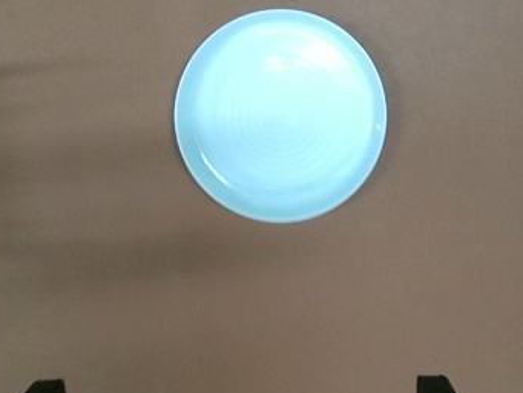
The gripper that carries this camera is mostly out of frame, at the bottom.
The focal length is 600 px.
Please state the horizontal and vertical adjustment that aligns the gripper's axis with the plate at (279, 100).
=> Right 1.3 centimeters / up 8.1 centimeters.
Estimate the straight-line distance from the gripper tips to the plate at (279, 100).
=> 37.6 centimeters.
